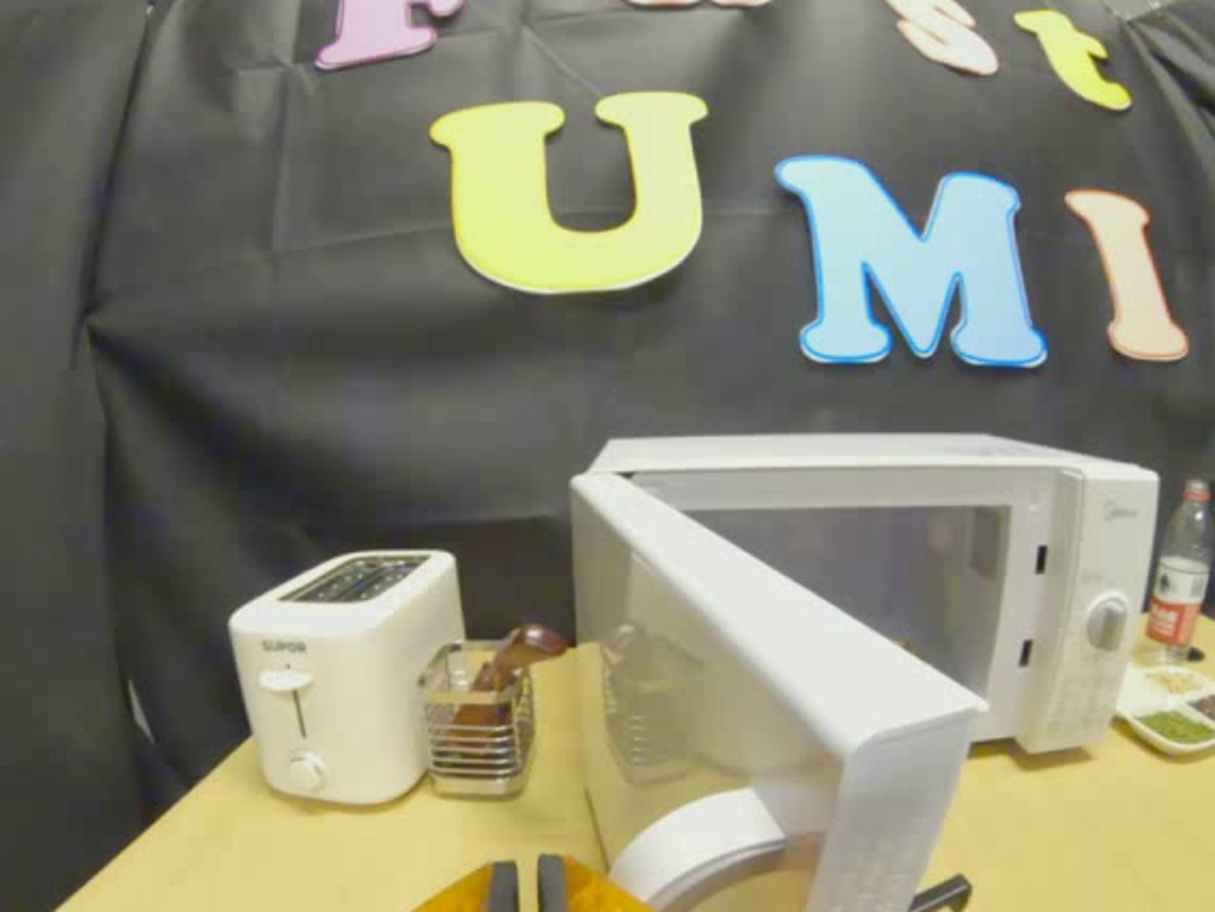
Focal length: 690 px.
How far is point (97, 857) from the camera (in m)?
0.702
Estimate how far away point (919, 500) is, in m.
0.402
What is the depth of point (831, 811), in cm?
11.1
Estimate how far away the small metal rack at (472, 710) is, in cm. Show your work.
Real size ≈ 8.7 cm
Edges: (421, 721), (533, 716)
Size in the image = sqrt((533 - 421)^2 + (721 - 716)^2) = 112 px
Depth = focal length * real size / size in the image = 690 * 8.7 / 112 = 53.6 cm
